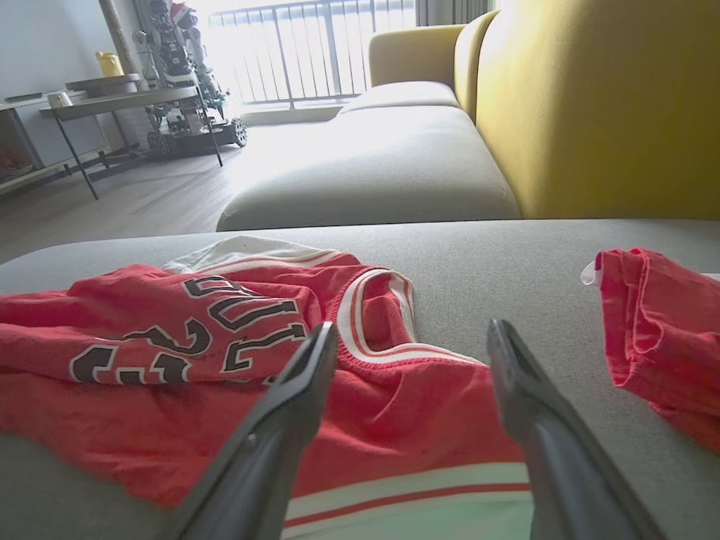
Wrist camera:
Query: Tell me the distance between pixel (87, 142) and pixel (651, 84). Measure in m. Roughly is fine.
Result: 3.02
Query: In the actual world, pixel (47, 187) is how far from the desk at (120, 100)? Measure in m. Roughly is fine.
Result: 0.90
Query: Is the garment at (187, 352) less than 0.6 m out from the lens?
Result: Yes.
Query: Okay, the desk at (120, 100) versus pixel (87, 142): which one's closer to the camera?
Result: desk at (120, 100)
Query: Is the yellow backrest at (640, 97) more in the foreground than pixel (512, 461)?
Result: No.
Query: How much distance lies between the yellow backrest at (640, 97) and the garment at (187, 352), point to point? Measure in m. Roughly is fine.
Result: 0.58
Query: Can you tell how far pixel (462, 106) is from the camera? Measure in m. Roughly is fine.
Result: 1.65
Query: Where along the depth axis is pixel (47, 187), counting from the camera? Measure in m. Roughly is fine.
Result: 2.56
